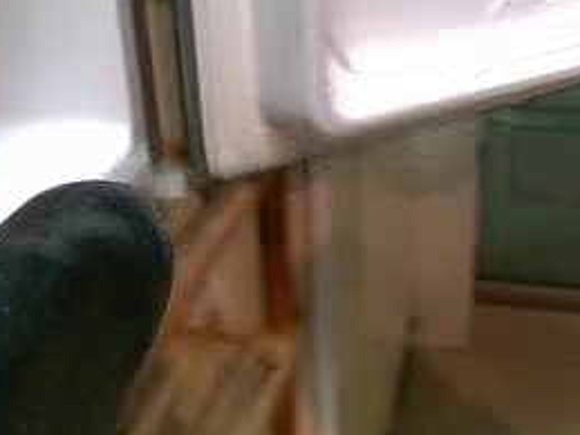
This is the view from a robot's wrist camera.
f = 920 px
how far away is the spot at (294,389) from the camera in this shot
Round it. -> 0.81 m
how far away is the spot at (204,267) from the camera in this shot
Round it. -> 0.62 m
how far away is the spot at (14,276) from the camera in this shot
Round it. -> 0.08 m
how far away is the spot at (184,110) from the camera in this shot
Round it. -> 0.52 m
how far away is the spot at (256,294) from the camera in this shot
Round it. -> 0.76 m
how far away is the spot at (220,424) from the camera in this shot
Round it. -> 0.73 m
